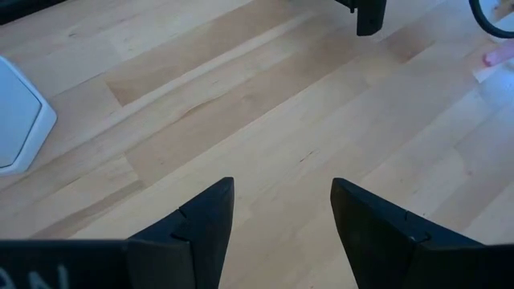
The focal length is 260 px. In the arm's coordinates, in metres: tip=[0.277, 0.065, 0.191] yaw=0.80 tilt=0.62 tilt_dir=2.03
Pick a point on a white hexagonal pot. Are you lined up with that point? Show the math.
White hexagonal pot: pixel (19, 112)
Going straight down, the gripper lands at: (227, 202)
Offset right in the image ≈ -0.202 m
Offset up in the image ≈ 0.081 m
Image right, in the arm's axes = (cos(yaw), sin(yaw)) = (cos(0.80), sin(0.80)) = (0.697, 0.717)
Image up, in the arm's axes = (-sin(yaw), cos(yaw)) = (-0.717, 0.697)
Move = offset right * image right + offset up * image up = -0.202 * (0.697, 0.717) + 0.081 * (-0.717, 0.697) = (-0.199, -0.088) m
Target = tip + move = (0.277, 0.065) + (-0.199, -0.088) = (0.078, -0.023) m
Distance to move = sqrt((-0.199)^2 + (-0.088)^2) = 0.218 m
Lined up (within 0.02 m)? 0.218 >= 0.02, so no
